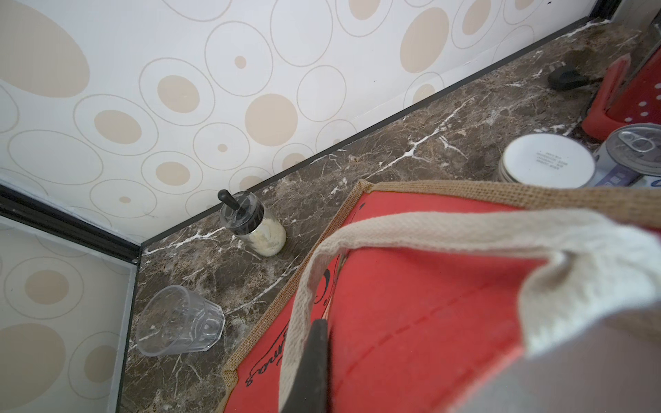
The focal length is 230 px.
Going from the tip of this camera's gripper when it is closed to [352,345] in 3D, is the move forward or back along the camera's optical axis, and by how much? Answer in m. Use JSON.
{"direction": "back", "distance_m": 0.019}

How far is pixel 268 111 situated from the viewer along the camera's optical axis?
17.64 inches

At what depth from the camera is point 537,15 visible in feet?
1.62

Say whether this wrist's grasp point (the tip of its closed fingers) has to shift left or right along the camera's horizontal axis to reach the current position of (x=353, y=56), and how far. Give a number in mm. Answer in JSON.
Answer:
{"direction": "right", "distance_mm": 46}

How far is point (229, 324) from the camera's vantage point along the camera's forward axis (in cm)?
37.9

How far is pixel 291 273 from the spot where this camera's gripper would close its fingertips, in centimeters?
31.0

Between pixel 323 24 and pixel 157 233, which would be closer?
pixel 323 24

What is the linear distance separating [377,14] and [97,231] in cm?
67.4

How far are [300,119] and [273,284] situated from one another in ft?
1.01

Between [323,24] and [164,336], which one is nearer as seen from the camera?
[164,336]

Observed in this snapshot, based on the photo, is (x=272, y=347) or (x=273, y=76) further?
(x=273, y=76)

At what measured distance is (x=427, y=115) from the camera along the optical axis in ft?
1.60

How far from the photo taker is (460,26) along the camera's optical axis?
45.7 cm

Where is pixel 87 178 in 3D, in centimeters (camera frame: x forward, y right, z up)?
(41.6, -43.4, 4.6)

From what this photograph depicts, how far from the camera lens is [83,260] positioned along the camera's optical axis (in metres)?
0.47

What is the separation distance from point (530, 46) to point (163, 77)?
0.74 m

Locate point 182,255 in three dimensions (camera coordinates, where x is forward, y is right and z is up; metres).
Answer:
(0.479, -0.302, -0.096)

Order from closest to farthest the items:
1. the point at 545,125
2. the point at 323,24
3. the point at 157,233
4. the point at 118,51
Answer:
1. the point at 118,51
2. the point at 323,24
3. the point at 545,125
4. the point at 157,233

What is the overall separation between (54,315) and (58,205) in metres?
0.18

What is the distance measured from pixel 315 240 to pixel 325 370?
1.125 ft

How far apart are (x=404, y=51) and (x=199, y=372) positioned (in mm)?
637

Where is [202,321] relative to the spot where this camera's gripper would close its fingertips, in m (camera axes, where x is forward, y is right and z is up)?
(0.235, -0.179, -0.104)

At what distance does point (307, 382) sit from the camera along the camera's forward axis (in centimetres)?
6.4

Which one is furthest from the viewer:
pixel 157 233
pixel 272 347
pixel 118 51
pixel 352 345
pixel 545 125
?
pixel 157 233

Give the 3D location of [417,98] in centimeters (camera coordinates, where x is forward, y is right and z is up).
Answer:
(53.6, 20.7, 23.4)

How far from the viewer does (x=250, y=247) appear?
0.40 metres

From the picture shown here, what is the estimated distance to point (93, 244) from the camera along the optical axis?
1.583 ft
